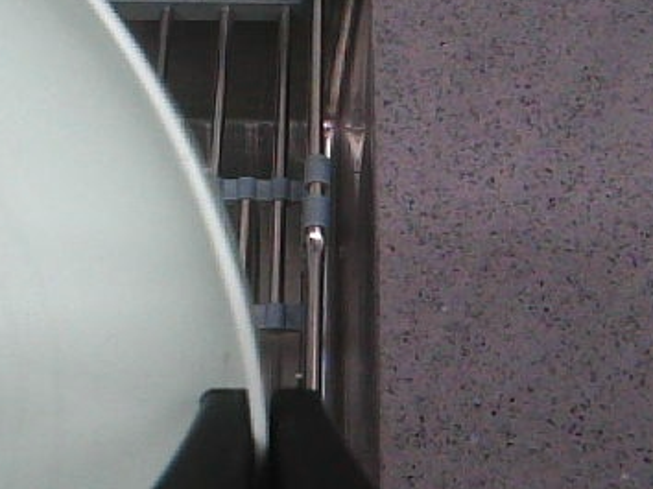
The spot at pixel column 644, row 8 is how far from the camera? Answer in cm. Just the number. 44.3
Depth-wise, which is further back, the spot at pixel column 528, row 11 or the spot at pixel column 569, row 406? spot at pixel column 528, row 11
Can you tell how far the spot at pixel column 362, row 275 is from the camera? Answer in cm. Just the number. 39.5
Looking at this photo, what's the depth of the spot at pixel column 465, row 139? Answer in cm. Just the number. 41.0
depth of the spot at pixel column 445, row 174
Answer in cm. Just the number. 40.2
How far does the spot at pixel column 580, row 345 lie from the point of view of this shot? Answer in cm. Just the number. 36.9
